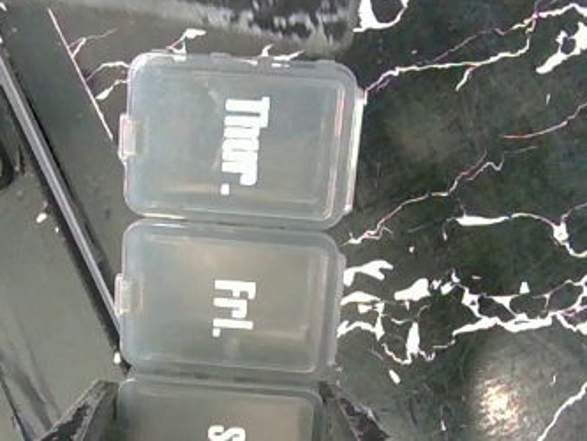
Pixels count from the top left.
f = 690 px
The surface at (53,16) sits 34.8cm from the camera.
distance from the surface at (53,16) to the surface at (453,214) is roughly 22.1cm
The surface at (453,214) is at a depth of 29.0cm.
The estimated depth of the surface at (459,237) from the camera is 28.8cm.
